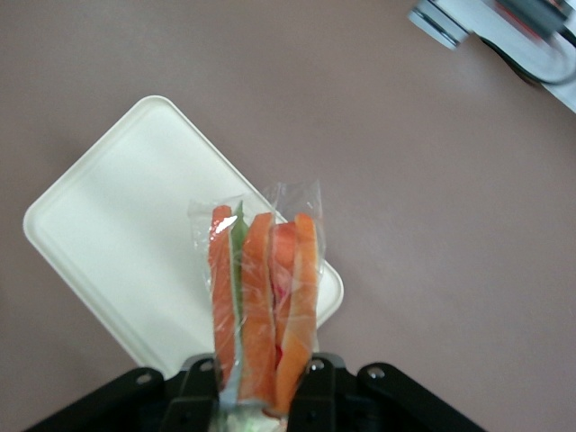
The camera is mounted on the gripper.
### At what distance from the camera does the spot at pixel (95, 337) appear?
The camera is 46.1 cm from the spot at pixel (95, 337).

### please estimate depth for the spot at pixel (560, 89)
45.1 cm.

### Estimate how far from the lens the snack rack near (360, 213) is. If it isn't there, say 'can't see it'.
can't see it

